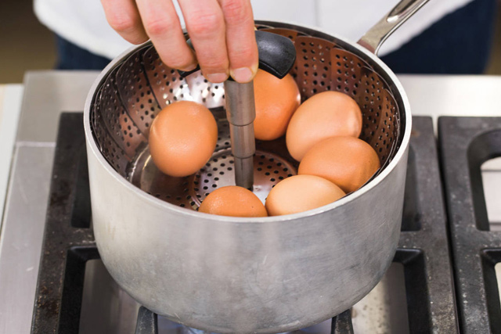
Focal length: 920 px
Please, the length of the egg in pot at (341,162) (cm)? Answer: close to 5.2 cm
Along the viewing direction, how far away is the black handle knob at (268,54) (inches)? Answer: 22.6 in.
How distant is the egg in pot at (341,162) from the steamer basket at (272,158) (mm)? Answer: Roughly 94 mm.
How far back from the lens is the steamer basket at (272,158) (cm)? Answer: Its depth is about 68.9 cm.
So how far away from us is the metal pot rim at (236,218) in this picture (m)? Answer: 0.512 m, roughly.
